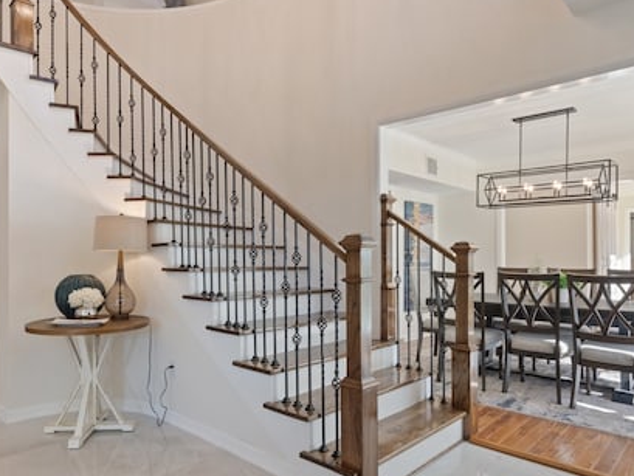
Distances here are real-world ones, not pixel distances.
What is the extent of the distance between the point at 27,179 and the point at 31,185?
0.17 ft

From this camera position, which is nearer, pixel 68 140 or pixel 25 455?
pixel 25 455

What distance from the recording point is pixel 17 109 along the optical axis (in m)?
3.19

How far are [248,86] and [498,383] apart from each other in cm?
367

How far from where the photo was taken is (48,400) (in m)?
3.23

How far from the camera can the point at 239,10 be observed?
181 inches

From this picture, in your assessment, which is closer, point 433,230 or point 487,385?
point 487,385

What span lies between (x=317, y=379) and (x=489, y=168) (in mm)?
5333

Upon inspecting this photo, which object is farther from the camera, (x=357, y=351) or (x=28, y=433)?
(x=28, y=433)

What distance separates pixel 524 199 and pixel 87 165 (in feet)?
14.9

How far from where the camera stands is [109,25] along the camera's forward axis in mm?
4735

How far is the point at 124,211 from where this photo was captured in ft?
11.6

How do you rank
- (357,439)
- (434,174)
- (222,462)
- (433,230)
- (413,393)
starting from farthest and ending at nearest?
(433,230) > (434,174) > (413,393) > (222,462) > (357,439)

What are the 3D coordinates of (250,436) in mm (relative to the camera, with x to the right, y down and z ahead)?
(-395, 1165, 2592)

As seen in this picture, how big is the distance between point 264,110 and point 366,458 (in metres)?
3.31

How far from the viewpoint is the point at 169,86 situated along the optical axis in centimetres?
483

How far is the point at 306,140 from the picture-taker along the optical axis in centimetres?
417

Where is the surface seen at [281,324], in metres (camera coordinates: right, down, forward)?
(-0.25, 0.59, 3.05)

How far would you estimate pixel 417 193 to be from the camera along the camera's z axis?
6908mm

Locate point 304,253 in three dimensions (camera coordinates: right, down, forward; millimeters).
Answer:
(-129, 152, 4281)

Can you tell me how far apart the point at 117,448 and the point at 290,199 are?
2.48 m

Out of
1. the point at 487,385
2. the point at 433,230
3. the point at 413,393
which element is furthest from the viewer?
the point at 433,230

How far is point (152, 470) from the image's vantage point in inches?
95.3
